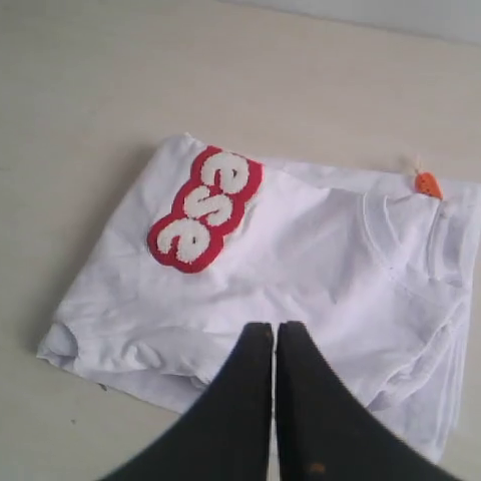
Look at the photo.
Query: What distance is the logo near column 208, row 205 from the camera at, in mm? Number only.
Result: 422
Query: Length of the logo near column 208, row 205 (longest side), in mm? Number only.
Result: 113
